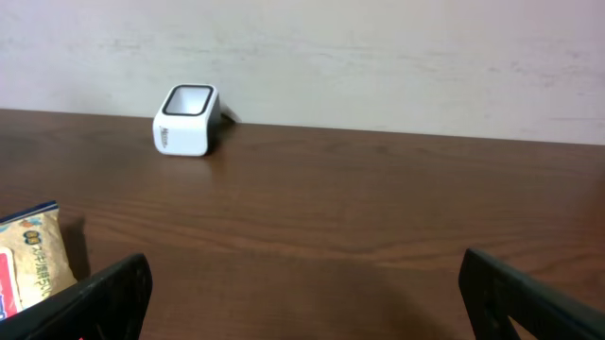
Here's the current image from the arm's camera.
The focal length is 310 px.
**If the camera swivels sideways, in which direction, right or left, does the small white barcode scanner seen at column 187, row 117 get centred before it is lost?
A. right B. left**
B.

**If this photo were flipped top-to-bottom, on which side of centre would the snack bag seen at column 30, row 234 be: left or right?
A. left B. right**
A.

